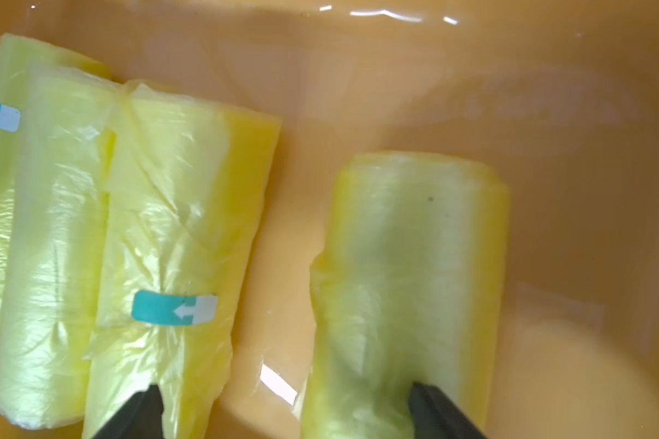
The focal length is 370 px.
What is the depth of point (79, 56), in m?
0.185
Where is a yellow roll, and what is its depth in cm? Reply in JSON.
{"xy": [406, 274], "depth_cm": 9.9}
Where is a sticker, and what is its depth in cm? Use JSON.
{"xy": [155, 308], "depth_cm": 12.9}
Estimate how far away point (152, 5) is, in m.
0.199
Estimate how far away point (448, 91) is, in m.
0.139
